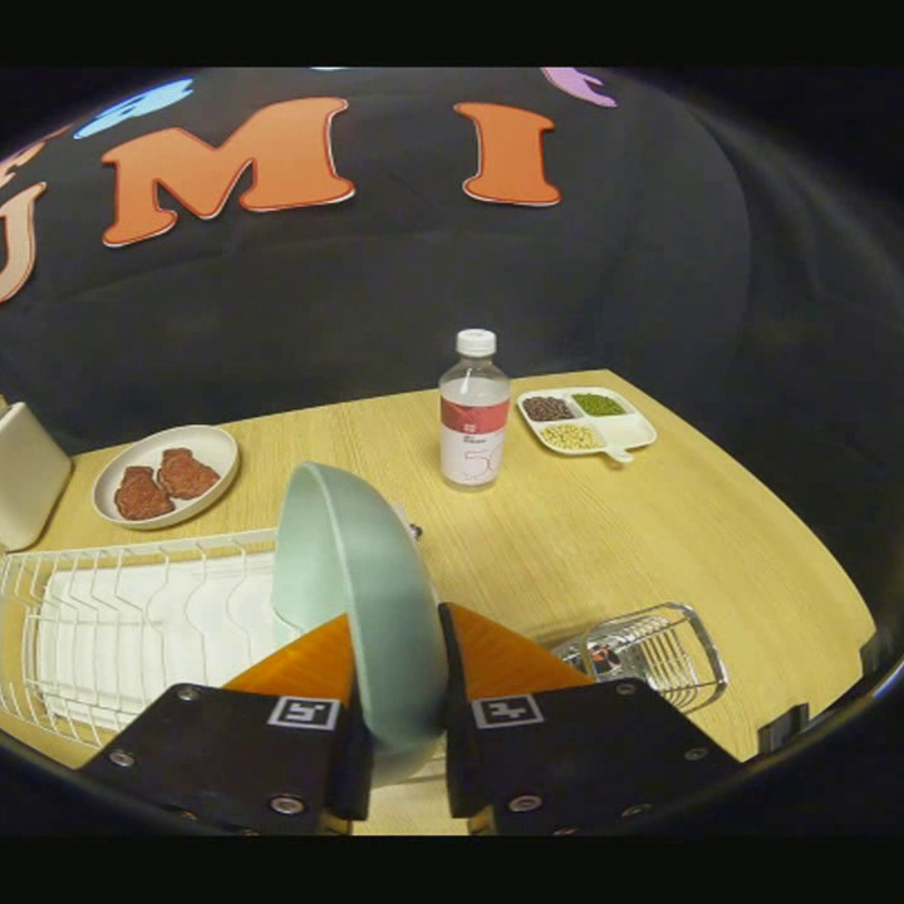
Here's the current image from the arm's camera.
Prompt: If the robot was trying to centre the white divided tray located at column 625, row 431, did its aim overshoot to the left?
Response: yes

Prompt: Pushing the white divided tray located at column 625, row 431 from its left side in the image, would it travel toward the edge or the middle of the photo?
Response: the edge

